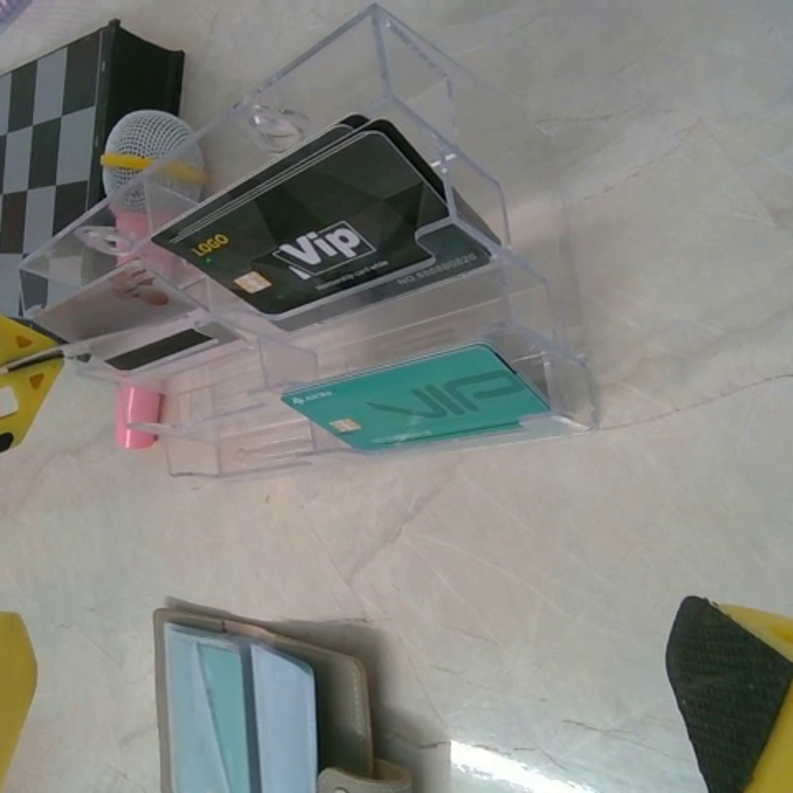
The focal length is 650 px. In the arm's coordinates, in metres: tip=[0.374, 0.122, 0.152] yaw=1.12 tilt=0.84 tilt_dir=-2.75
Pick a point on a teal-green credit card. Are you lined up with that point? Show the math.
Teal-green credit card: at (460, 392)
Spot straight below the gripper: (645, 529)
Offset right in the picture: about -0.045 m
Offset up in the picture: about 0.044 m
Picture right, in the arm's axes = (cos(yaw), sin(yaw)) = (cos(1.12), sin(1.12)) = (0.436, 0.900)
Picture up, in the arm's axes = (-sin(yaw), cos(yaw)) = (-0.900, 0.436)
Move = offset right * picture right + offset up * picture up = -0.045 * (0.436, 0.900) + 0.044 * (-0.900, 0.436) = (-0.059, -0.021) m
Goal = tip + move = (0.374, 0.122) + (-0.059, -0.021) = (0.315, 0.101) m
Distance to move = sqrt((-0.059)^2 + (-0.021)^2) = 0.063 m
Lined up (within 0.02 m)? 0.063 >= 0.02, so no
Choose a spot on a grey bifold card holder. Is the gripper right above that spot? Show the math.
Grey bifold card holder: at (339, 747)
Spot straight below the gripper: (645, 529)
Offset right in the picture: about -0.121 m
Offset up in the picture: about -0.097 m
Picture right, in the arm's axes = (cos(yaw), sin(yaw)) = (cos(1.12), sin(1.12)) = (0.436, 0.900)
Picture up, in the arm's axes = (-sin(yaw), cos(yaw)) = (-0.900, 0.436)
Move = offset right * picture right + offset up * picture up = -0.121 * (0.436, 0.900) + (-0.097) * (-0.900, 0.436) = (0.035, -0.151) m
Goal = tip + move = (0.374, 0.122) + (0.035, -0.151) = (0.409, -0.029) m
Distance to move = sqrt(0.035^2 + (-0.151)^2) = 0.155 m
Lined up (within 0.02 m)? 0.155 >= 0.02, so no
